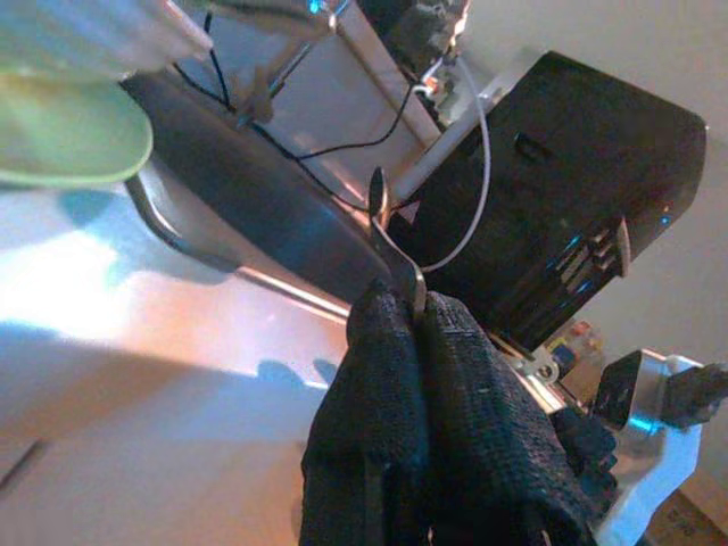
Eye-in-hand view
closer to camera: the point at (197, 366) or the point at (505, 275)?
The point at (197, 366)

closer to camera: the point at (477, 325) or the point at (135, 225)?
The point at (477, 325)

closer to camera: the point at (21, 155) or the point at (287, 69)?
The point at (21, 155)

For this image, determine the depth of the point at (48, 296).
129 mm

